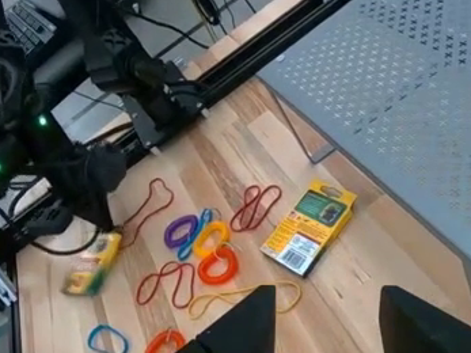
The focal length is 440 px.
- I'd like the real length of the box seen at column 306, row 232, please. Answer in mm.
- Maybe 114 mm.
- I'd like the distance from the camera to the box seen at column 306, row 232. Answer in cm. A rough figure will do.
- It's 52 cm away.
